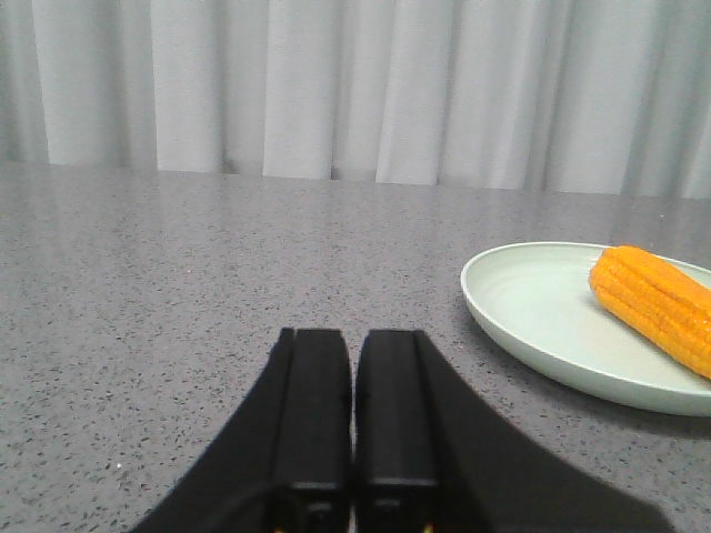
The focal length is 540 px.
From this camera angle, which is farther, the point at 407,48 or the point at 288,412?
the point at 407,48

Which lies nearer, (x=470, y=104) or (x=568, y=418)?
(x=568, y=418)

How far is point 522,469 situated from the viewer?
2.71 inches

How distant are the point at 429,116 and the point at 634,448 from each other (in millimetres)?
511

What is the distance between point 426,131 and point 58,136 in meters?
0.467

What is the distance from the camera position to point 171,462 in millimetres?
225

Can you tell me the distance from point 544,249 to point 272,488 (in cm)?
38.1

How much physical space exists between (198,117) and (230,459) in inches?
26.56

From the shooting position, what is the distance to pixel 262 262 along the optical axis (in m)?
0.432

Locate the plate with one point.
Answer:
(533, 317)

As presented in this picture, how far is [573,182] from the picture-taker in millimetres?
714

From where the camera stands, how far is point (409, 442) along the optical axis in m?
0.083

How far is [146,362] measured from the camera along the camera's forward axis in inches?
11.49

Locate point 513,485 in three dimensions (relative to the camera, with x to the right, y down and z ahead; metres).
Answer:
(0.019, 0.029, 0.065)

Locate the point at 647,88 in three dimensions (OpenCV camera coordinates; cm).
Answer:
(35.5, -18.8, 67.2)

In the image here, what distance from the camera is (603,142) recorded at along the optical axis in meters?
0.696

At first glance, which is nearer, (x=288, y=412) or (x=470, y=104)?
(x=288, y=412)

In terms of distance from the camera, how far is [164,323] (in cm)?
33.3
